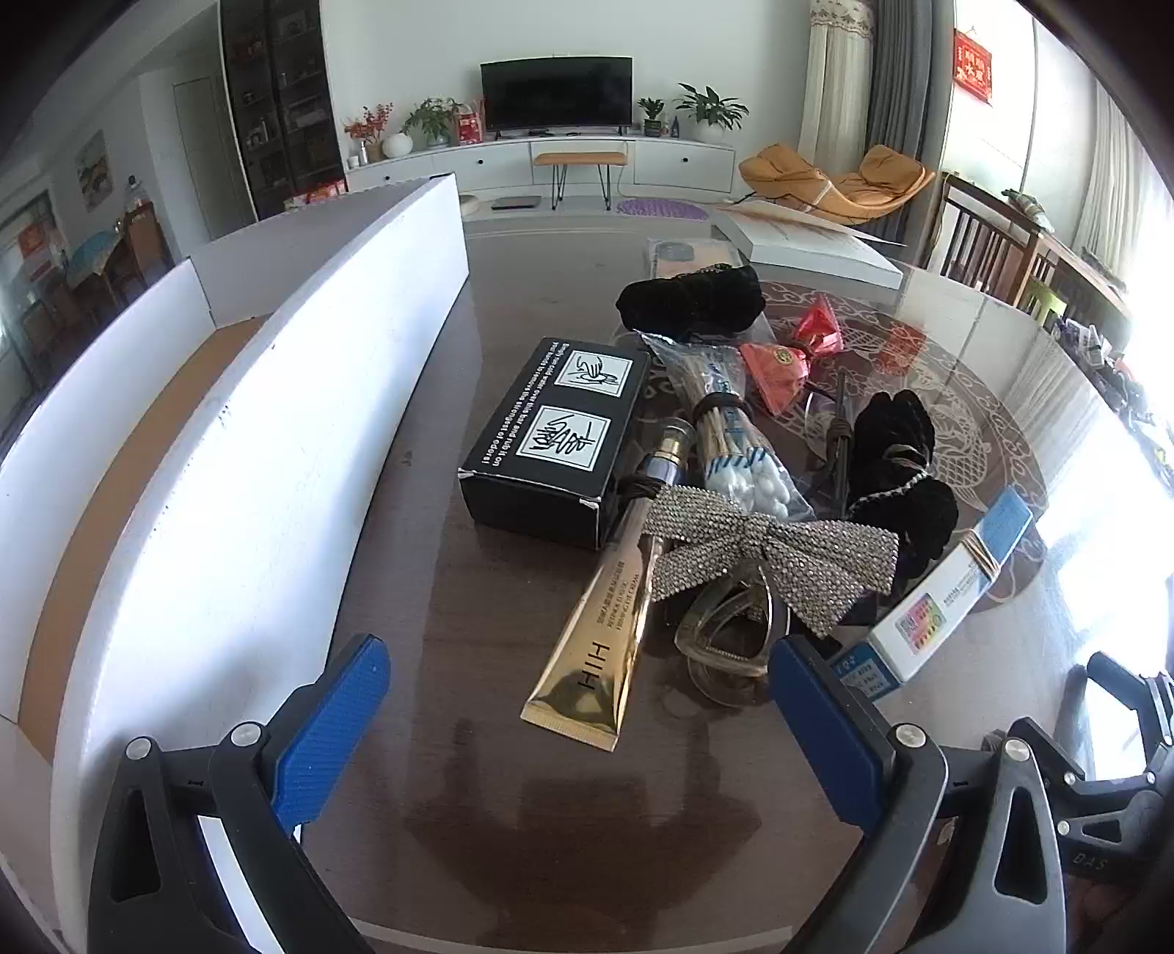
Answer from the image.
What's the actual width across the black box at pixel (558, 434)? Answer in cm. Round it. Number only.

6

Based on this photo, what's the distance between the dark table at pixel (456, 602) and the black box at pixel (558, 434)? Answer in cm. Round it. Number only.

8

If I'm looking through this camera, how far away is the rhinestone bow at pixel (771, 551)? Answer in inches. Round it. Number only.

5

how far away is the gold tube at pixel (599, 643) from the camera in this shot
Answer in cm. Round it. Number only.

15

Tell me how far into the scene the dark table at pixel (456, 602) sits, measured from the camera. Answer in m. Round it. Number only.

0.17

